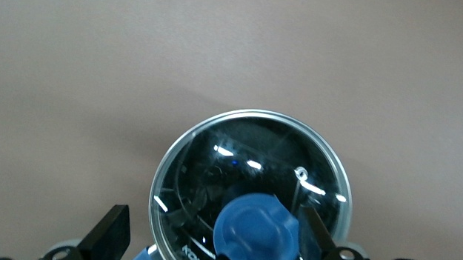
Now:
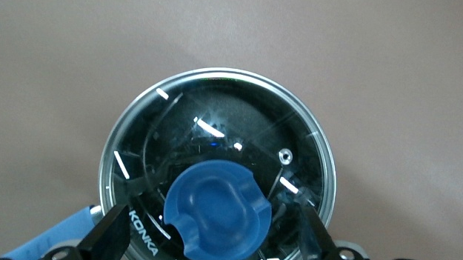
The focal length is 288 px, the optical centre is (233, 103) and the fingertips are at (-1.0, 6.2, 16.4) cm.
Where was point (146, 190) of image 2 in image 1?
[188, 221]
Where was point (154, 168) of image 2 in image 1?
[190, 199]
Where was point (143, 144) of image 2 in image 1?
[174, 178]
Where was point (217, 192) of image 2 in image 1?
[253, 219]
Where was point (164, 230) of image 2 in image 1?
[210, 251]
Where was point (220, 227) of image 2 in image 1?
[261, 246]
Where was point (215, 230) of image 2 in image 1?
[257, 250]
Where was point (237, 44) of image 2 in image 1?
[236, 75]
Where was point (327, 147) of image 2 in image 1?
[335, 154]
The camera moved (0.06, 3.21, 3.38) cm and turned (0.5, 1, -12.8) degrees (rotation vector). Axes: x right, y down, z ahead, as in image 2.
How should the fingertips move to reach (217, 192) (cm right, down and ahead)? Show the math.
Same point in image 1: (253, 219)
Lens distortion: small
With the camera's turn undone = (253, 219) rotated by (-0.5, -1, 12.8) degrees = (222, 223)
Parallax in y = 223 - 192 = 31 px
Pixels from centre = 223 - 103 = 120 px
Depth = (focal length · move down - pixels from centre · move ahead) / parallax = (288 · 3.21 - 120 · 3.38) / 31 = (924.48 - 405.6) / 31 = 518.88 / 31 = 16.7 cm
Right of the camera = (x - centre x) · depth / focal length = (217 - 233) · 16.7 / 288 = -0.9 cm
Down from the camera = (y - centre y) · depth / focal length = (192 - 103) · 16.7 / 288 = 5.2 cm
Offset = (right, down, depth) - fingertips = (-0.9, 5.2, 16.7) - (-1.0, 6.2, 16.4) = (0.1, -1.0, 0.3) cm
Would the fingertips close on that exact spot? maybe
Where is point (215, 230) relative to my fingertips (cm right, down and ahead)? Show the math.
Same point in image 1: (257, 250)
Lens distortion: small
With the camera's turn undone = (257, 250) rotated by (-0.5, -1, 12.8) degrees = (219, 254)
Parallax in y = 254 - 230 = 24 px
Pixels from centre = 254 - 103 = 151 px
Depth = (focal length · move down - pixels from centre · move ahead) / parallax = (288 · 3.21 - 151 · 3.38) / 24 = (924.48 - 510.38) / 24 = 414.1 / 24 = 17.3 cm
Right of the camera = (x - centre x) · depth / focal length = (215 - 233) · 17.3 / 288 = -1.1 cm
Down from the camera = (y - centre y) · depth / focal length = (230 - 103) · 17.3 / 288 = 7.6 cm
Offset = (right, down, depth) - fingertips = (-1.1, 7.6, 17.3) - (-1.0, 6.2, 16.4) = (-0.1, 1.4, 0.9) cm
Would the fingertips close on that exact spot? maybe
